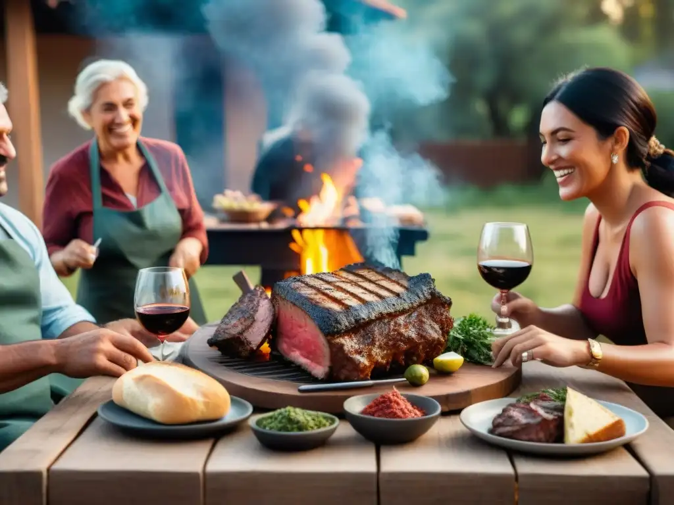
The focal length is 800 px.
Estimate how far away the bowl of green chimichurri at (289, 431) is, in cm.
165.8
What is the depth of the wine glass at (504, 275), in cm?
240.0
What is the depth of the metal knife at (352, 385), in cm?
200.3
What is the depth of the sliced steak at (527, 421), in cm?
167.9
